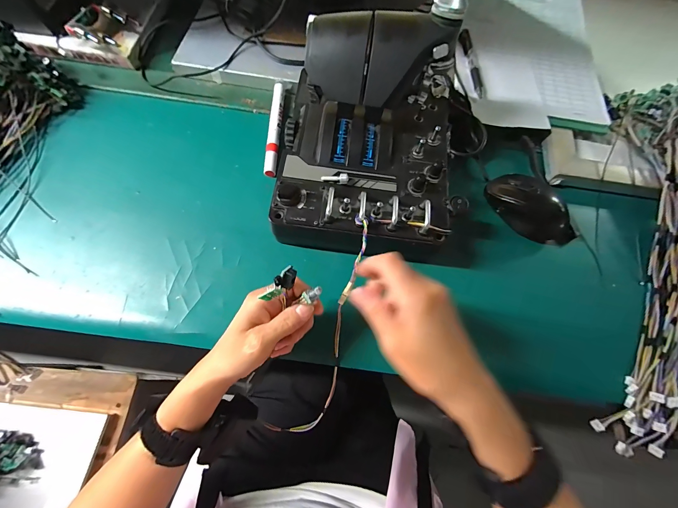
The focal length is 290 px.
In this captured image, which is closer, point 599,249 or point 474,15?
point 599,249

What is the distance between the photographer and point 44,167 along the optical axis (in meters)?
0.353

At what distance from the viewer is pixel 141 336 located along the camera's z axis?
28.9 cm

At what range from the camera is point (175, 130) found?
384 mm

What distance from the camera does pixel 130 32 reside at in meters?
0.413

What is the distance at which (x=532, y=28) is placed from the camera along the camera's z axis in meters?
0.462

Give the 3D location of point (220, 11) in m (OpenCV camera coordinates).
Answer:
(-0.180, -0.370, 0.442)

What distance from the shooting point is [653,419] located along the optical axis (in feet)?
0.936

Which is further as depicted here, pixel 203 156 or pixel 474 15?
pixel 474 15

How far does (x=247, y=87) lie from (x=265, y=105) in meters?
0.041

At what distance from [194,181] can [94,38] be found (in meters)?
0.244

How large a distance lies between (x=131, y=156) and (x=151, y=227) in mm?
112

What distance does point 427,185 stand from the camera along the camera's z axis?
0.311m

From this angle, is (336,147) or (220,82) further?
(220,82)

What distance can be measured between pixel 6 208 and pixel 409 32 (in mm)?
474

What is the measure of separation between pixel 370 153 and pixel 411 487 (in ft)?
1.412

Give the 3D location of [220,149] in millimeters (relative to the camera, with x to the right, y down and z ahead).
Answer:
(-153, -135, 374)

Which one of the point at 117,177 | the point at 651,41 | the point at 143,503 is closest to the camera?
the point at 143,503

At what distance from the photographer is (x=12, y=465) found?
1.455 ft

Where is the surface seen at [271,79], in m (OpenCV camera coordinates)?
(-0.093, -0.243, 0.403)

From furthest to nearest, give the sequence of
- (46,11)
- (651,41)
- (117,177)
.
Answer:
1. (651,41)
2. (46,11)
3. (117,177)

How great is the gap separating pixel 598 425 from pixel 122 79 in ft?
2.368

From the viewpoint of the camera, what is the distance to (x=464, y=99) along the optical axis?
0.386 m
